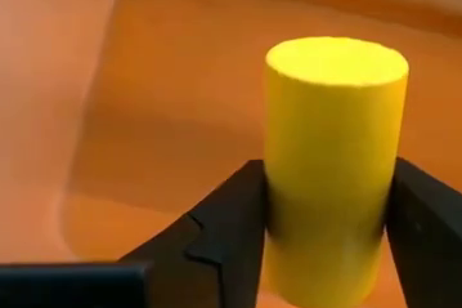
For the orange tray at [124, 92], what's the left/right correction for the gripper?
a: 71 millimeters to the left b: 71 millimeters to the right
a
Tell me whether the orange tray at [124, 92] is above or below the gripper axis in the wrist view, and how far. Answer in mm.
5 millimeters up
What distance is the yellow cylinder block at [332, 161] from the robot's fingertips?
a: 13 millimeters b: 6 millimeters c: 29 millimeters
c
